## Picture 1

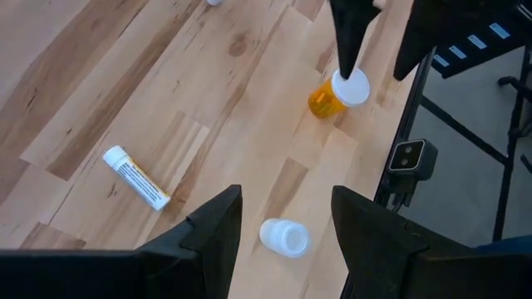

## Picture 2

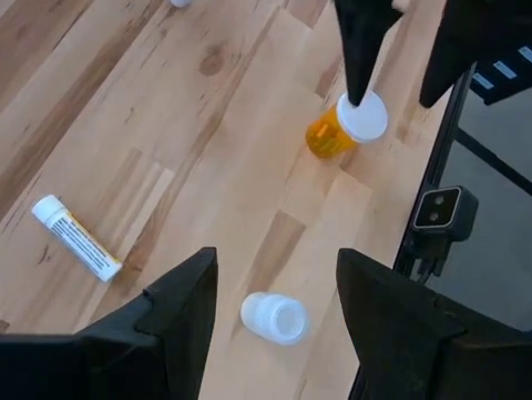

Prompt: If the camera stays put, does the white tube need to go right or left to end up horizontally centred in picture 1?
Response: right

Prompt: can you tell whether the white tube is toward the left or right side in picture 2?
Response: left

